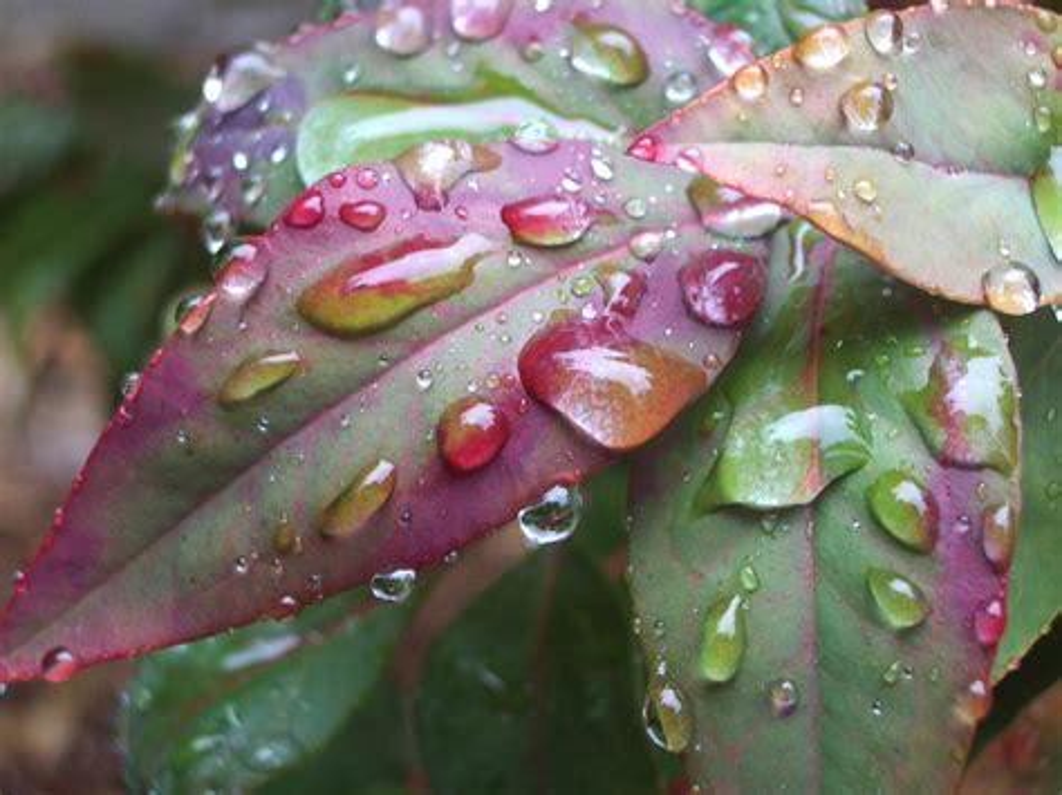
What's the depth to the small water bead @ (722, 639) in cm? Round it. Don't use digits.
Seventeen centimetres
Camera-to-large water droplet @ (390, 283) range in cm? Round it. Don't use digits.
Seventeen centimetres
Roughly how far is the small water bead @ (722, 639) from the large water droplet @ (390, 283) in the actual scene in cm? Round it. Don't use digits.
Four centimetres
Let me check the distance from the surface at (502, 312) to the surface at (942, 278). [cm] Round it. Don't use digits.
Three centimetres
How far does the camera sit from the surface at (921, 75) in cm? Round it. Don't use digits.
Seventeen centimetres
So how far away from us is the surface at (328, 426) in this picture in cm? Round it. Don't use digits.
Sixteen centimetres
